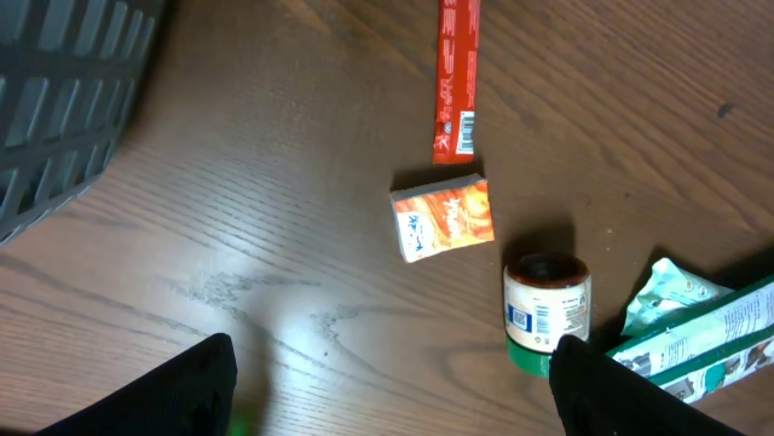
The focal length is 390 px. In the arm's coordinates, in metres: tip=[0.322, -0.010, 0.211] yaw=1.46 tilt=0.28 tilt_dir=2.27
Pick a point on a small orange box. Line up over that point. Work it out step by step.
Small orange box: pixel (442, 210)
Where the gripper would land: (333, 190)
Offset right in the picture ≈ 0.078 m
Offset up in the picture ≈ -0.010 m
Picture right, in the arm's axes = (cos(yaw), sin(yaw)) = (cos(1.46), sin(1.46)) = (0.111, 0.994)
Picture up, in the arm's axes = (-sin(yaw), cos(yaw)) = (-0.994, 0.111)
Move = offset right · picture right + offset up · picture up = 0.078 · (0.111, 0.994) + (-0.010) · (-0.994, 0.111) = (0.019, 0.076) m
Goal = tip + move = (0.322, -0.010) + (0.019, 0.076) = (0.341, 0.066) m
Distance to move = √(0.019² + 0.076²) = 0.078 m
Already lined up (within 0.02 m)? 0.078 ≥ 0.02, so no
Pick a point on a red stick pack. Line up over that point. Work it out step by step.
Red stick pack: pixel (461, 147)
Where the gripper would land: (333, 190)
Offset right in the picture ≈ 0.098 m
Offset up in the picture ≈ 0.034 m
Picture right, in the arm's axes = (cos(yaw), sin(yaw)) = (cos(1.46), sin(1.46)) = (0.111, 0.994)
Picture up, in the arm's axes = (-sin(yaw), cos(yaw)) = (-0.994, 0.111)
Move = offset right · picture right + offset up · picture up = 0.098 · (0.111, 0.994) + 0.034 · (-0.994, 0.111) = (-0.023, 0.101) m
Goal = tip + move = (0.322, -0.010) + (-0.023, 0.101) = (0.299, 0.091) m
Distance to move = √((-0.023)² + 0.101²) = 0.104 m
Already lined up (within 0.02 m)? 0.104 ≥ 0.02, so no
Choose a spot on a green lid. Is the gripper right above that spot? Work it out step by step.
Green lid: pixel (533, 361)
Where the gripper would land: (333, 190)
Offset right in the picture ≈ 0.154 m
Offset up in the picture ≈ -0.135 m
Picture right, in the arm's axes = (cos(yaw), sin(yaw)) = (cos(1.46), sin(1.46)) = (0.111, 0.994)
Picture up, in the arm's axes = (-sin(yaw), cos(yaw)) = (-0.994, 0.111)
Move = offset right · picture right + offset up · picture up = 0.154 · (0.111, 0.994) + (-0.135) · (-0.994, 0.111) = (0.151, 0.138) m
Goal = tip + move = (0.322, -0.010) + (0.151, 0.138) = (0.473, 0.128) m
Distance to move = √(0.151² + 0.138²) = 0.205 m
Lined up (within 0.02 m)? 0.205 ≥ 0.02, so no
